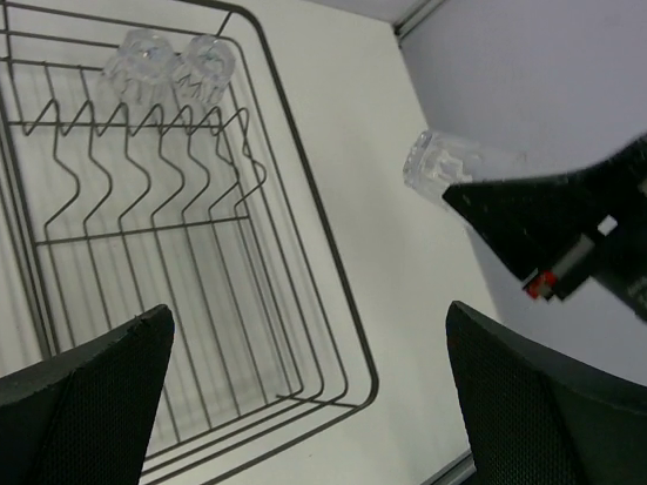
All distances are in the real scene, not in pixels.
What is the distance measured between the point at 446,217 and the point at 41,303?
585 millimetres

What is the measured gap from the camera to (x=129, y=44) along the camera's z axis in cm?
39.2

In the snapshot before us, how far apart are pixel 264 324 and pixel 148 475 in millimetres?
177

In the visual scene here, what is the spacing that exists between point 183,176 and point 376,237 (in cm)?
27.7

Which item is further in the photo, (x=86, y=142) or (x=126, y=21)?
(x=126, y=21)

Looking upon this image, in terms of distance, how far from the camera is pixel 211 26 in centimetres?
58.3

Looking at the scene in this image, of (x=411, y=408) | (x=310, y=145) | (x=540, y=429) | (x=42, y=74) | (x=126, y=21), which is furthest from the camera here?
(x=310, y=145)

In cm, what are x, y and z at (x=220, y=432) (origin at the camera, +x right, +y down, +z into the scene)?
(-9.7, 17.8, 42.2)

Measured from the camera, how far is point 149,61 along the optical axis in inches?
15.84

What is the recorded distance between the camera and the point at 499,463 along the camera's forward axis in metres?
0.106

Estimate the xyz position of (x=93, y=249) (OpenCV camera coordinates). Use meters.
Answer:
(-0.205, 0.006, 0.403)

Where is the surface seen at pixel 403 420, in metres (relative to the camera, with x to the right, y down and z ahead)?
(0.098, 0.220, 0.562)

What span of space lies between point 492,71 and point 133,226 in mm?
647

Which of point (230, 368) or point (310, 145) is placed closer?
point (230, 368)

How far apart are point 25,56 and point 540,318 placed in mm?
794

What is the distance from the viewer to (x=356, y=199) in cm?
63.7

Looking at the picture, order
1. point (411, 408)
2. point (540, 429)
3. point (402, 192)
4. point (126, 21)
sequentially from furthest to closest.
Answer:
point (402, 192) → point (411, 408) → point (126, 21) → point (540, 429)

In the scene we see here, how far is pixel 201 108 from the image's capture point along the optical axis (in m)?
0.521

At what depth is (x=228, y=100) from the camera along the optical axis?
56.0 cm

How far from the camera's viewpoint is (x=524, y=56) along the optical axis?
0.746 metres

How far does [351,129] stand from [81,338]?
18.15 inches

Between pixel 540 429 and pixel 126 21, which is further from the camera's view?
pixel 126 21

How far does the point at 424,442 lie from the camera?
0.571m
